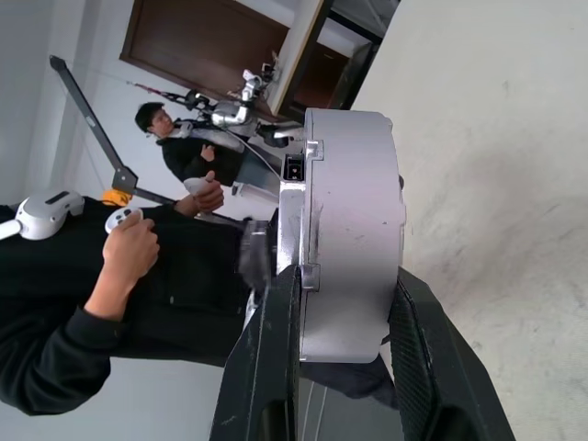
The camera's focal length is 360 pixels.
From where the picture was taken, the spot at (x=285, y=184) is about one hundred two millimetres away.
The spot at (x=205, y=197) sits eight hundred sixty-seven millimetres from the camera.
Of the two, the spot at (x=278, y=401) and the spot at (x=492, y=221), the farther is the spot at (x=492, y=221).
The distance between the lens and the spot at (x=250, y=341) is seventy-one millimetres.
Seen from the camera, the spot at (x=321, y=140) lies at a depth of one hundred two millimetres.
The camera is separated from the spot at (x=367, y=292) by eighty-nine millimetres.
